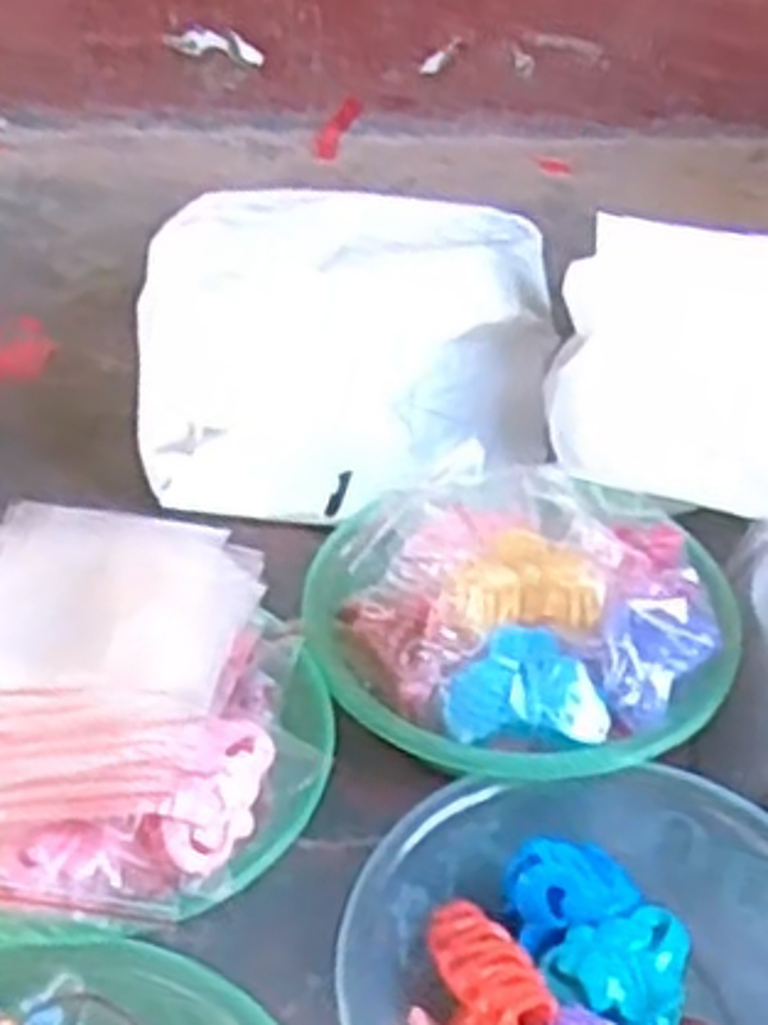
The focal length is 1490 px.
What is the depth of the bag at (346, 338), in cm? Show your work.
Endpoints: (137, 345), (558, 345)
Real size ≈ 29.9 cm
Apparent size = 558 - 137 = 421 px
Distance = focal length * real size / apparent size = 1490 * 29.9 / 421 = 105.8 cm
